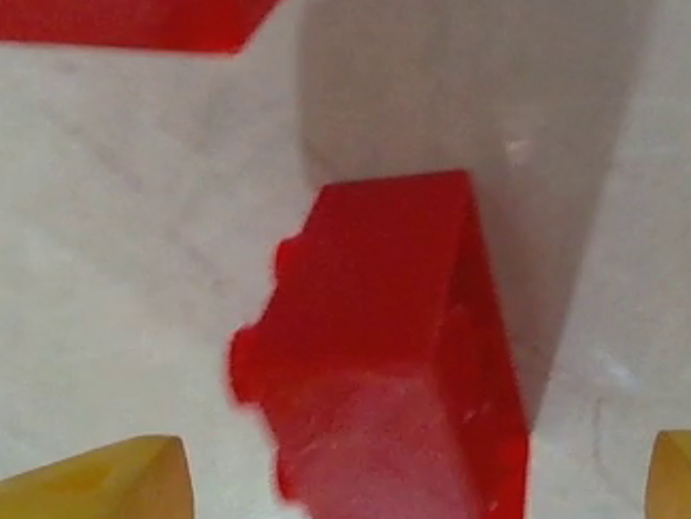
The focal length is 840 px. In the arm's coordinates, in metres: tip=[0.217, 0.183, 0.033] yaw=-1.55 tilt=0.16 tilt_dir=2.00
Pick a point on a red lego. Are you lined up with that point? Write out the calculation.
Red lego: at (377, 373)
Spot straight below the gripper: (416, 477)
Gap right in the picture ≈ -0.003 m
Gap up in the picture ≈ 0.022 m
Picture right, in the arm's axes = (cos(yaw), sin(yaw)) = (cos(-1.55), sin(-1.55)) = (0.021, -1.000)
Picture up, in the arm's axes = (-sin(yaw), cos(yaw)) = (1.000, 0.021)
Move = gap right × picture right + gap up × picture up = -0.003 × (0.021, -1.000) + 0.022 × (1.000, 0.021) = (0.022, 0.003) m
Goal = tip + move = (0.217, 0.183) + (0.022, 0.003) = (0.239, 0.186) m
Length of the move = √(0.022² + 0.003²) = 0.022 m
Lined up (within 0.02 m)? 0.022 ≥ 0.02, so no
